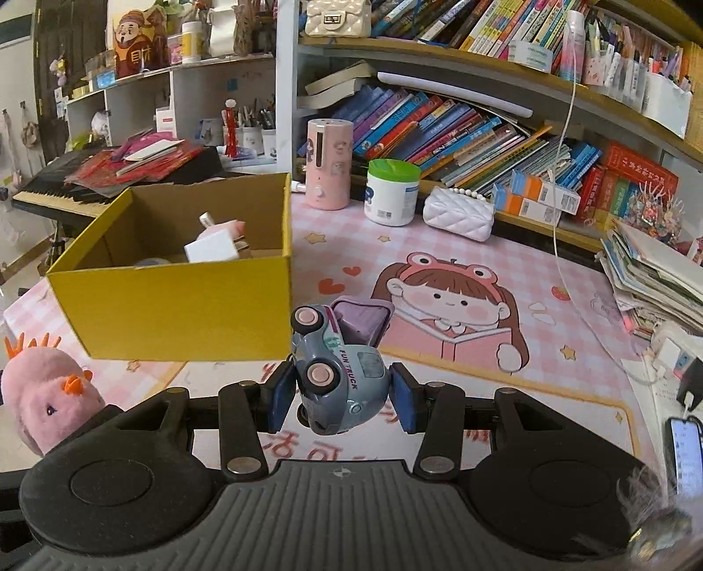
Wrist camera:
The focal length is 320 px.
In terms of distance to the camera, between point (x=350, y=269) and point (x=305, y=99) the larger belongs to point (x=305, y=99).
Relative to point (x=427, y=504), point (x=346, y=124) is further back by 0.47 metres.
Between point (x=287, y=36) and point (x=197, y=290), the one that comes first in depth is point (x=197, y=290).
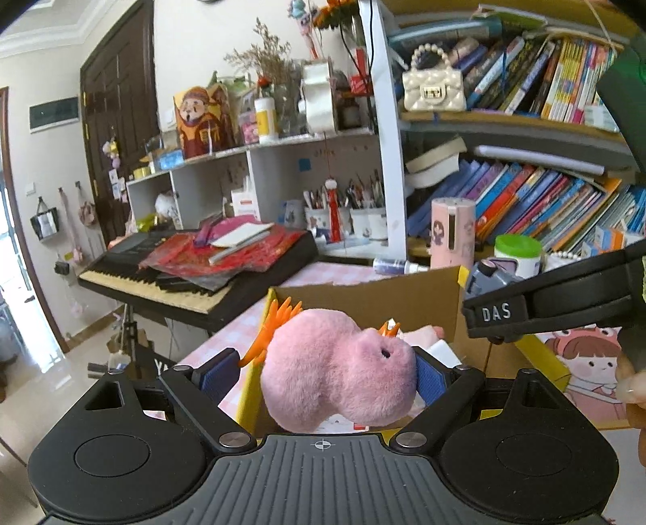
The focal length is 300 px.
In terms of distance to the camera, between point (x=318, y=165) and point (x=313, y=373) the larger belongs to point (x=318, y=165).
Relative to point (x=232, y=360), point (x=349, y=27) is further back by 0.50 metres.
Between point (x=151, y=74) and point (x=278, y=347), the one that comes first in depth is point (x=278, y=347).
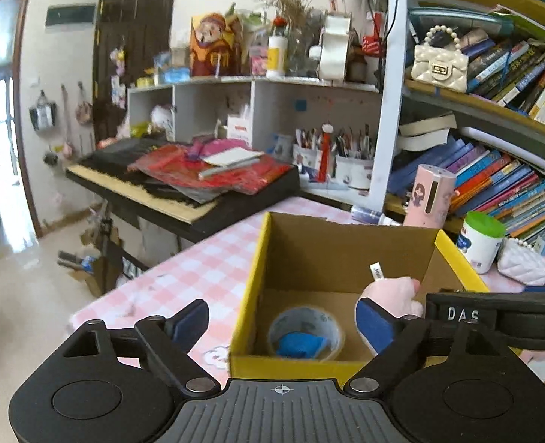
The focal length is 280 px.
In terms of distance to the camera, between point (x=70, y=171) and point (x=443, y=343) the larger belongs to point (x=70, y=171).
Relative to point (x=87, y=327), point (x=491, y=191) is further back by 0.43 metres.
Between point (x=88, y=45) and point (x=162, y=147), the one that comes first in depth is point (x=162, y=147).
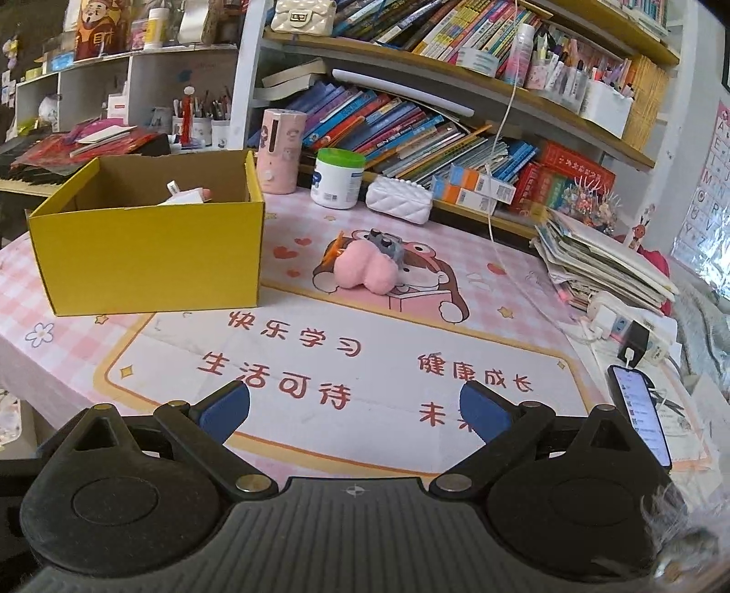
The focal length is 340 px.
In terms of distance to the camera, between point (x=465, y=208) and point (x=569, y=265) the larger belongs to point (x=465, y=208).
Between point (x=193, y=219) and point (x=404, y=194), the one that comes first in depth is point (x=193, y=219).
